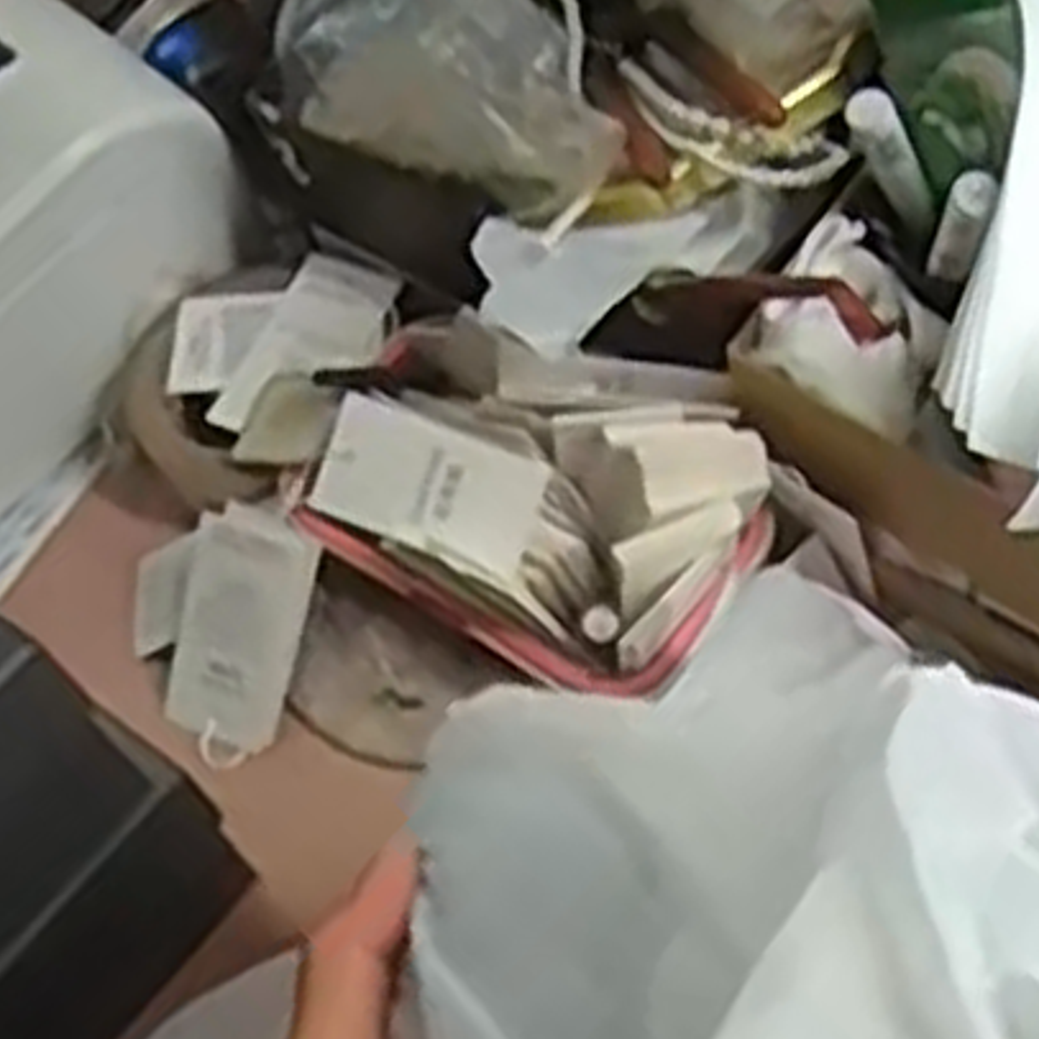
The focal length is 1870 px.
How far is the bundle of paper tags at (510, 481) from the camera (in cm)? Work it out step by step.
Edge pixels: (302, 510), (774, 510)
True span ~ 16.0 cm
Span in the image = 774 - 302 = 472 px
Distance from the camera = focal length * true span / span in the image = 1870 * 16.0 / 472 = 63.4 cm
